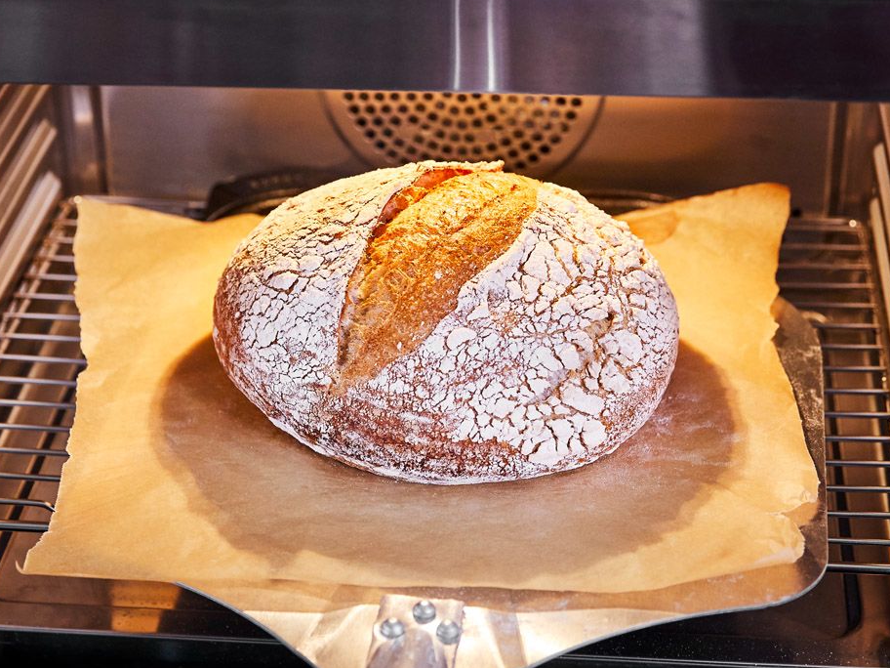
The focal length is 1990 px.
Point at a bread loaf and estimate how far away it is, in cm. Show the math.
Position in the image: (447, 325)
Edge pixels: (217, 305), (677, 342)
Size in the image = sqrt((677 - 217)^2 + (342 - 305)^2) = 461 px
Actual size ≈ 20.7 cm
Depth = focal length * actual size / size in the image = 1990 * 20.7 / 461 = 89.4 cm
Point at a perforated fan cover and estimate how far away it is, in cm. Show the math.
Position in the image: (462, 127)
Edge pixels: (333, 122), (588, 131)
Size in the image = sqrt((588 - 333)^2 + (131 - 122)^2) = 255 px
Actual size ≈ 13.6 cm
Depth = focal length * actual size / size in the image = 1990 * 13.6 / 255 = 106.1 cm
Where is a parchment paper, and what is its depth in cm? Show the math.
Position in the image: (407, 536)
Edge pixels: (73, 458), (813, 475)
Size in the image = sqrt((813 - 73)^2 + (475 - 458)^2) = 740 px
Actual size ≈ 33.6 cm
Depth = focal length * actual size / size in the image = 1990 * 33.6 / 740 = 90.4 cm
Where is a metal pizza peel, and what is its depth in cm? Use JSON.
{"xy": [506, 629], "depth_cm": 83.8}
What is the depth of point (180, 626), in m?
0.90
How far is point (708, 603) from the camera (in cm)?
85.1
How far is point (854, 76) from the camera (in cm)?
72.6
